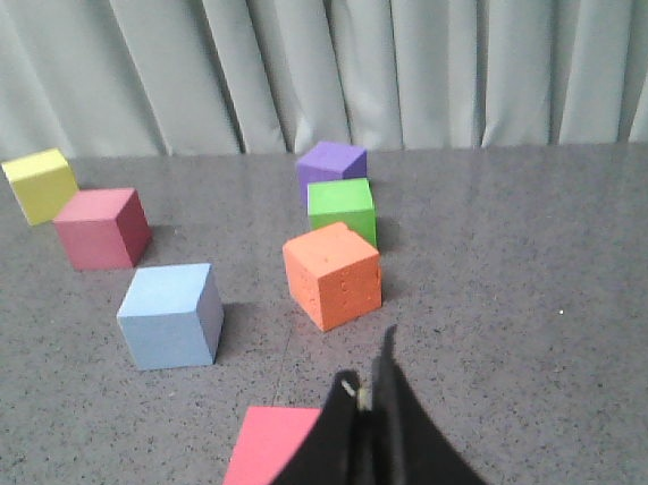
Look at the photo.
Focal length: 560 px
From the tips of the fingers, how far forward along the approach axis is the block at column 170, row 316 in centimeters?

27.7 centimeters.

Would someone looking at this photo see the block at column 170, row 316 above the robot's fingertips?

Yes.

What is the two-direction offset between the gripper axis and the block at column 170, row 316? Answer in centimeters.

14.6 centimeters left, 11.6 centimeters down.

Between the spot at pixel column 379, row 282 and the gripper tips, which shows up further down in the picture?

The gripper tips.

